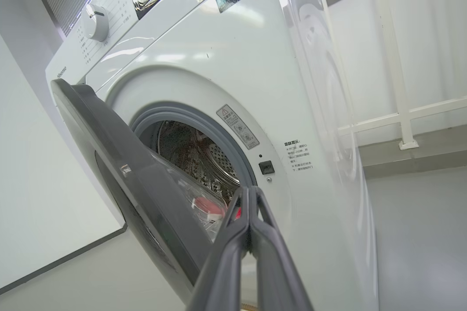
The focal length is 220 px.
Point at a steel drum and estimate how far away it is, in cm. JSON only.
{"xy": [197, 154], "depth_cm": 75.3}
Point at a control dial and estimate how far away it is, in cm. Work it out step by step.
Pixel: (96, 22)
Edges: (82, 22), (108, 22)
Size in pixels = 108 - 82 = 26 px
Actual size ≈ 3.6 cm
Depth = focal length × actual size / size in pixels = 220 × 3.6 / 26 = 30.5 cm
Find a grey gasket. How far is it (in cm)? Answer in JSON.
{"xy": [188, 115], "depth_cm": 38.3}
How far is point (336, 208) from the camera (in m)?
0.323
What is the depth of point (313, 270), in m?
0.396
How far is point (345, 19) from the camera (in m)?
0.927
